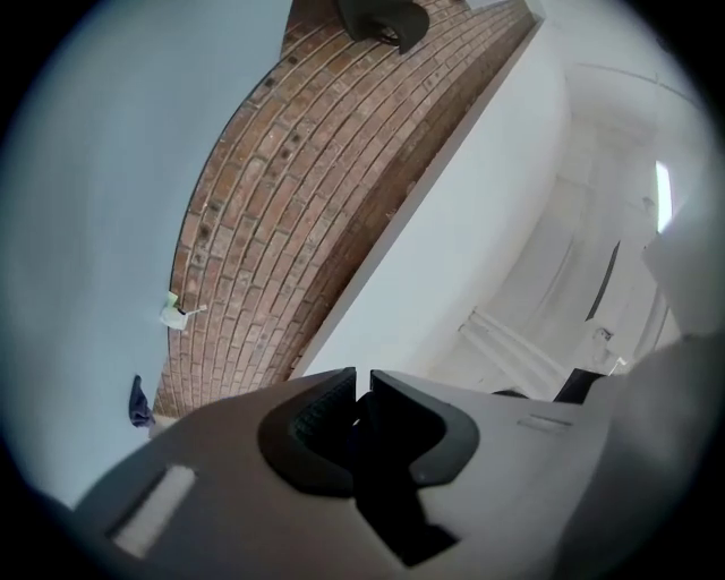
The estimated depth of pixel (304, 192) from the camera is 528 mm.
Comparing pixel (488, 224) with pixel (263, 222), the nearer to the camera is pixel (263, 222).
The camera sees pixel (228, 158) at a depth of 361 mm.
Between pixel (469, 297) and pixel (337, 324), the more distant from the lens is pixel (469, 297).
The range from the camera to pixel (334, 161) is 514 mm.
